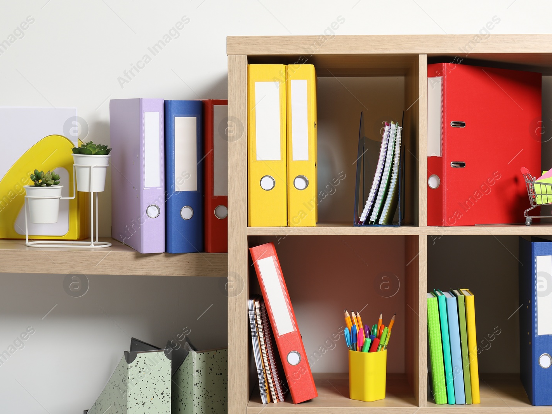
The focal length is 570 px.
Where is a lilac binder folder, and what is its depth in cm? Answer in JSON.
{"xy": [138, 173], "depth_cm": 120.5}
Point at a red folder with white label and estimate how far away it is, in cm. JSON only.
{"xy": [481, 142], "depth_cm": 113.1}
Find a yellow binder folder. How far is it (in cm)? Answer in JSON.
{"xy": [267, 146], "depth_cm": 109.8}
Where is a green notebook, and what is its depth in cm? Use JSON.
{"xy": [436, 351], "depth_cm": 113.2}
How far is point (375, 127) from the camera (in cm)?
136.3
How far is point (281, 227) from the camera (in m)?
1.104
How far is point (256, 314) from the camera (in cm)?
112.9
